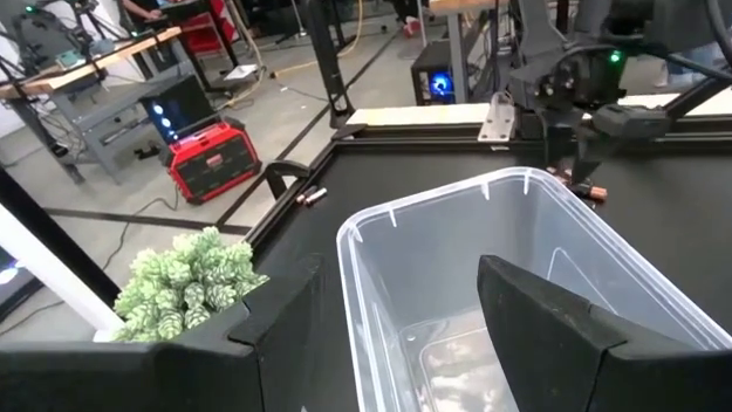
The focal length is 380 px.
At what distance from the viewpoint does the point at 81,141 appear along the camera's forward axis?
114.11 inches

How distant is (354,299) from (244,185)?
2371 mm

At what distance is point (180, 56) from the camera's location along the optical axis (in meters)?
3.422

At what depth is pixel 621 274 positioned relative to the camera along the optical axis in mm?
241

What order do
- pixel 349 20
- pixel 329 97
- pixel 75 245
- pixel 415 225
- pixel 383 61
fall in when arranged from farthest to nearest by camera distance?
pixel 349 20
pixel 383 61
pixel 329 97
pixel 75 245
pixel 415 225

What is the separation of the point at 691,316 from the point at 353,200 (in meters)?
0.484

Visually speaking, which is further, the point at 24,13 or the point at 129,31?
the point at 129,31

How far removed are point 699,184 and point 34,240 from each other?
1825 mm

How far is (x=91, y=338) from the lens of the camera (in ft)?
5.655

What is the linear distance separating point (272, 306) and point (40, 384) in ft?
0.129

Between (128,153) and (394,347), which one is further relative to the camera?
(128,153)

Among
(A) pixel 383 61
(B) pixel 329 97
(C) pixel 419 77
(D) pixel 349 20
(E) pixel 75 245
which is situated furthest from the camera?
(D) pixel 349 20

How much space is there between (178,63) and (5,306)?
231.5cm

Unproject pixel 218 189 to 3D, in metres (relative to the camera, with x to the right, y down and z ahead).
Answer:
(-0.961, -0.111, 2.474)

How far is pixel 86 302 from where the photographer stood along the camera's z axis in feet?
4.958

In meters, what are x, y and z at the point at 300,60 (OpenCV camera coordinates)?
(-0.765, -1.702, 4.428)

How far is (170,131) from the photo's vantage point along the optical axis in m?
3.130

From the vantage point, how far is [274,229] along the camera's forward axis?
0.618 meters

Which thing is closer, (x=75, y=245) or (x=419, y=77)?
(x=75, y=245)

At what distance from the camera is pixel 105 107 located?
293.1 cm

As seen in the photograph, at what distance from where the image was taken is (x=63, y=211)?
2.836 metres

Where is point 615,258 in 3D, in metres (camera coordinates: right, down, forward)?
(0.164, 0.034, 0.245)

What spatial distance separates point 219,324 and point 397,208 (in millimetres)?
276
